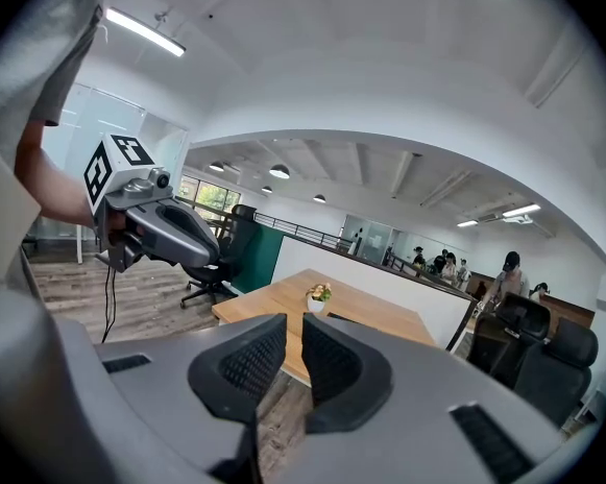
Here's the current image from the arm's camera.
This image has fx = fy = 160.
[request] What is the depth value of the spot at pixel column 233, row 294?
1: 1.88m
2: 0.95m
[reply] 1: 1.88m
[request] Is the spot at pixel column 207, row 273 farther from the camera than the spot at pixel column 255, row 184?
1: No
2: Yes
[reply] 1: No
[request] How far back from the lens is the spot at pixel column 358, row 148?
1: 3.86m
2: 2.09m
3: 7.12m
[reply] 1: 3.86m
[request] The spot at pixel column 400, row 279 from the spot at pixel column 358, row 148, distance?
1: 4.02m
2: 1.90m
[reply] 1: 4.02m
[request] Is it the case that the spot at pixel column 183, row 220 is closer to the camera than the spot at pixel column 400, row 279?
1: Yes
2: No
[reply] 1: Yes
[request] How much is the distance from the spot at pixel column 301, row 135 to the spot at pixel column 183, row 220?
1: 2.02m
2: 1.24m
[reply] 1: 2.02m
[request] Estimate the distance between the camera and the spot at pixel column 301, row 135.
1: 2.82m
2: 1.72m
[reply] 2: 1.72m
